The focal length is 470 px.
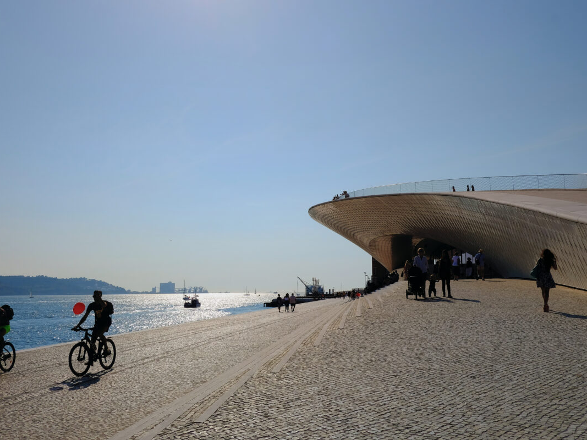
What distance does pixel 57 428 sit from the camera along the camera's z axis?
4.87 metres

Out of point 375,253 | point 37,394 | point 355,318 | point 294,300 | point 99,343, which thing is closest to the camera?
point 37,394

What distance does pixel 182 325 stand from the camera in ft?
68.2

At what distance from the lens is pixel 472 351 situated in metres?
7.62

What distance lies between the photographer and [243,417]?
4685mm

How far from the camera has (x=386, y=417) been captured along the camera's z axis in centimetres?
454

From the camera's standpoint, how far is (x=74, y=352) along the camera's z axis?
8.55 metres

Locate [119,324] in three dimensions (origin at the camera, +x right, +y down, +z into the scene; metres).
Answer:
(-21.96, 13.18, 59.44)

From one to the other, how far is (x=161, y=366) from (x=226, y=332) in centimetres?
707

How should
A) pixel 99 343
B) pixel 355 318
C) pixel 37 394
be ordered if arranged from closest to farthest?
pixel 37 394 → pixel 99 343 → pixel 355 318

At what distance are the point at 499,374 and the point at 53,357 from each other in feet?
31.9

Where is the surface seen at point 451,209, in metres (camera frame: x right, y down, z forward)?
(10.93, -0.74, 32.64)

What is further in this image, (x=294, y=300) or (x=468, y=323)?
(x=294, y=300)

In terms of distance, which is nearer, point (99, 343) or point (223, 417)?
point (223, 417)

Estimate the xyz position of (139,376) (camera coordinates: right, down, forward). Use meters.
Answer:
(-2.55, 2.59, 7.78)

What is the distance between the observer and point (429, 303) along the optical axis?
15.4m

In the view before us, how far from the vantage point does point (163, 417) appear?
4.89m

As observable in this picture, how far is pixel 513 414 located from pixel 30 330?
54472 millimetres

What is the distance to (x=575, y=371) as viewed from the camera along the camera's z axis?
19.8 feet

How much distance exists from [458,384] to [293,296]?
3090 centimetres

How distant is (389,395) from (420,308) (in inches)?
358

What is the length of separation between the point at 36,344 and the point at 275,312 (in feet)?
55.1
